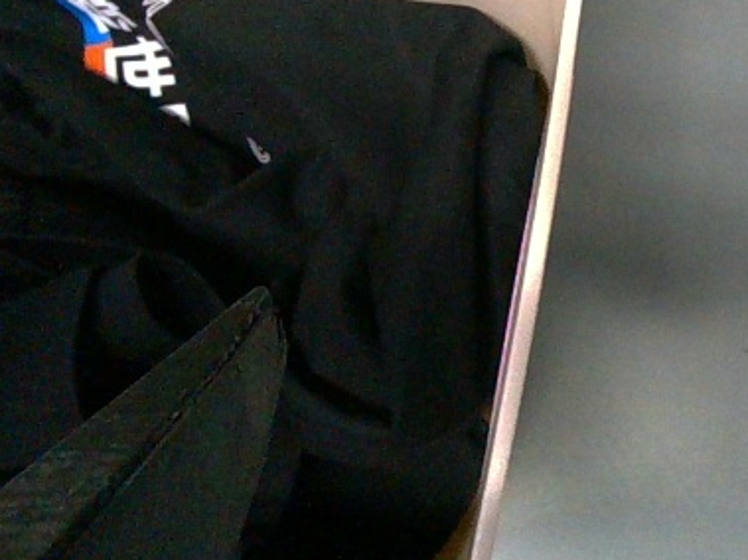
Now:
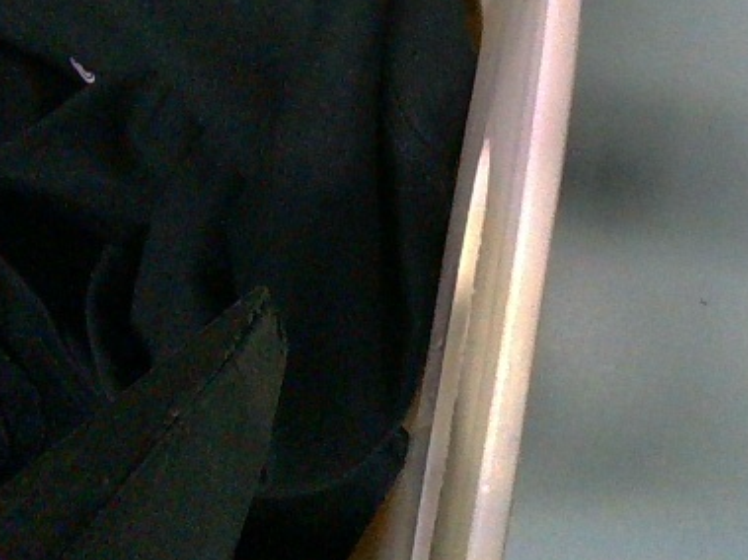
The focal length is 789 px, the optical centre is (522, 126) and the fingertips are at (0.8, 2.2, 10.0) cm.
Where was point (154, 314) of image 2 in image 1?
[311, 328]
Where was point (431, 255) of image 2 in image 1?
[508, 277]
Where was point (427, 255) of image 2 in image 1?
[506, 277]
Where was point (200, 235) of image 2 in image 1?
[345, 267]
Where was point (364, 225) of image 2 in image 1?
[463, 254]
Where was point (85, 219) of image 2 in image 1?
[261, 259]
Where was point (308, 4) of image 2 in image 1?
[428, 97]
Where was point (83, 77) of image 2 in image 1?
[260, 160]
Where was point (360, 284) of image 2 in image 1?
[459, 297]
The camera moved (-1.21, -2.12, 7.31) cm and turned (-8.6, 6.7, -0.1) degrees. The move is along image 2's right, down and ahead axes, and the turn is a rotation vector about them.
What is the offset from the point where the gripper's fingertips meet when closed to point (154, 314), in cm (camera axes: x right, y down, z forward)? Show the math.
In image 1: (311, 328)
Lens distortion: small
Corrected for the turn = (311, 328) rotated by (8.6, -6.7, 0.1) degrees = (215, 210)
Disparity in y = 210 - 314 = -104 px
Pixels from centre = 210 - 126 = 84 px
Depth = (focal length * move down - pixels from centre * move ahead) / disparity = (789 * (-2.12) - 84 * 7.31) / (-104) = (-1672.68 - 614.04) / (-104) = -2286.72 / (-104) = 22.0 cm
Right of the camera = (x - centre x) * depth / focal length = (154 - 522) * 22.0 / 789 = -10.3 cm
Down from the camera = (y - centre y) * depth / focal length = (314 - 126) * 22.0 / 789 = 5.2 cm
From the fingertips = (right, down, depth) - fingertips = (-10.3, 5.2, 22.0) - (0.8, 2.2, 10.0) = (-11.1, 3.0, 12.0) cm
If I closed now, would that point be between the fingertips? no
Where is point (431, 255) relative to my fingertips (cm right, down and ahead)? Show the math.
In image 1: (508, 277)
Lens distortion: small
Corrected for the turn = (508, 277) rotated by (8.6, -6.7, 0.1) degrees = (416, 157)
Disparity in y = 157 - 255 = -98 px
Pixels from centre = 157 - 126 = 31 px
Depth = (focal length * move down - pixels from centre * move ahead) / disparity = (789 * (-2.12) - 31 * 7.31) / (-98) = (-1672.68 - 226.61) / (-98) = -1899.29 / (-98) = 19.4 cm
Right of the camera = (x - centre x) * depth / focal length = (431 - 522) * 19.4 / 789 = -2.2 cm
Down from the camera = (y - centre y) * depth / focal length = (255 - 126) * 19.4 / 789 = 3.2 cm
From the fingertips = (right, down, depth) - fingertips = (-2.2, 3.2, 19.4) - (0.8, 2.2, 10.0) = (-3.0, 1.0, 9.4) cm
If I closed now, would that point be between the fingertips? no
